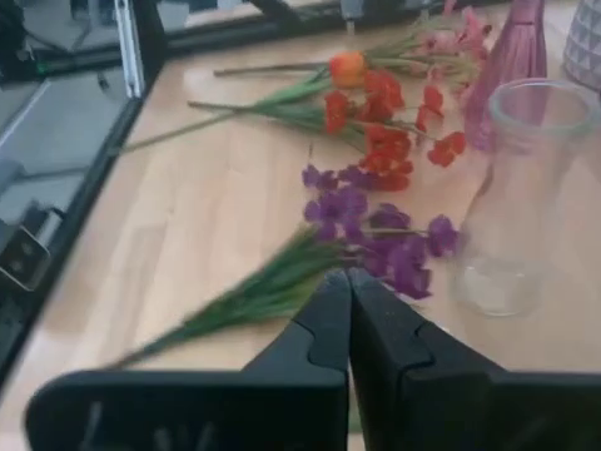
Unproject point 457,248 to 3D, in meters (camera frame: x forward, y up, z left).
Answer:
(0.293, -0.017, -0.114)

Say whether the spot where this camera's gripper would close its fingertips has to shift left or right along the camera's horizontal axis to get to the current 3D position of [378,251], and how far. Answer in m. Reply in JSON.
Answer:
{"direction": "right", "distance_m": 0.036}

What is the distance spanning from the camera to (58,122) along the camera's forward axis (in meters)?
2.228

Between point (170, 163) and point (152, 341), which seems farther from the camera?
point (170, 163)

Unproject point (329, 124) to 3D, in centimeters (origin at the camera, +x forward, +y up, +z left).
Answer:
(38.5, 9.6, -2.8)

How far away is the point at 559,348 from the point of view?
0.246 m

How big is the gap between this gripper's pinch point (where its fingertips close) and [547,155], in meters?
0.134

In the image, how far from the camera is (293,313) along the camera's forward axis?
0.273 metres

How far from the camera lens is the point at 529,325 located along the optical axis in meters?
0.259

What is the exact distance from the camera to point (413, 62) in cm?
46.5

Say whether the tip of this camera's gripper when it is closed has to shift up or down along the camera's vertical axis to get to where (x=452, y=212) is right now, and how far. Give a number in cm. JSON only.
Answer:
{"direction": "up", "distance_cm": 2.9}

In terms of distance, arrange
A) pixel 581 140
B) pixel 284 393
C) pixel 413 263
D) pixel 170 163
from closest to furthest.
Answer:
pixel 284 393 < pixel 581 140 < pixel 413 263 < pixel 170 163

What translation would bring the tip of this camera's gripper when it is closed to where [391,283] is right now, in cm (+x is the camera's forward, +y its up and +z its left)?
(13.4, -1.7, -4.3)

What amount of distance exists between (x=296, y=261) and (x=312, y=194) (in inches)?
3.73

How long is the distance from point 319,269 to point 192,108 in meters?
0.332

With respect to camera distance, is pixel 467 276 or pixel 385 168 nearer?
pixel 467 276

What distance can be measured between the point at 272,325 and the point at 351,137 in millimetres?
207

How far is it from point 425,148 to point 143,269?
28.1cm

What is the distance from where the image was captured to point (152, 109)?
53.9 centimetres

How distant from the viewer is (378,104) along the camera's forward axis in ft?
1.244

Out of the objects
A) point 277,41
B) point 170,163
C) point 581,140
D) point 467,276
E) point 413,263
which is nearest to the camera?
point 581,140

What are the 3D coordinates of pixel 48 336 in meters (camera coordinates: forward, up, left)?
(0.319, -0.087, 0.198)

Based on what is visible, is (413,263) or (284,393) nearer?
(284,393)

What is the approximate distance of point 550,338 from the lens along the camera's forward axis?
25.1 centimetres

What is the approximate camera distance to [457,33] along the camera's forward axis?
1.524 feet

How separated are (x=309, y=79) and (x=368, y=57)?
0.077 m

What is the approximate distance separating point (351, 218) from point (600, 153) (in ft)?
0.802
